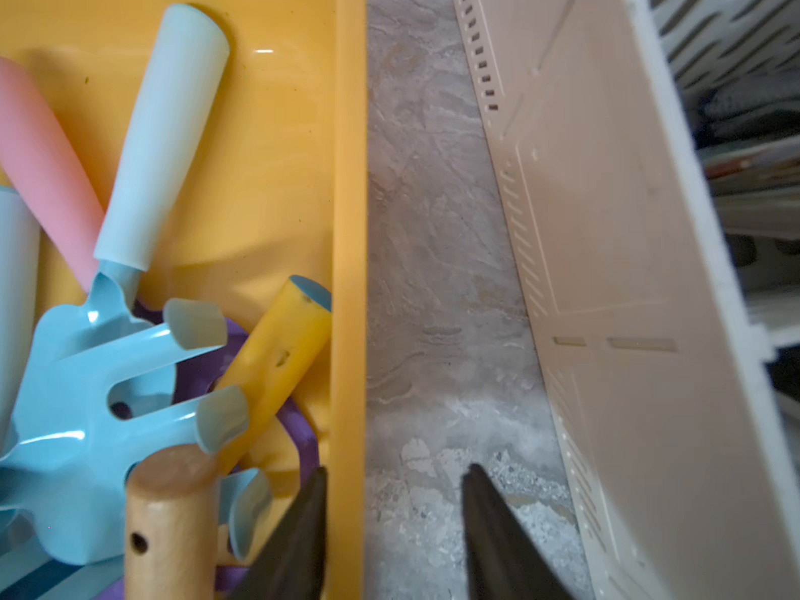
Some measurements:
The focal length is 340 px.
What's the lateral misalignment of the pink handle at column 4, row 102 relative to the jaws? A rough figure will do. 146 mm to the left
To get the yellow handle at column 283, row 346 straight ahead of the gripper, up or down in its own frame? up
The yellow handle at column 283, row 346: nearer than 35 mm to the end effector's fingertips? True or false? false
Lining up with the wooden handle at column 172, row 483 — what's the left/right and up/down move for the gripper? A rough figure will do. 61 mm to the left, 5 mm up
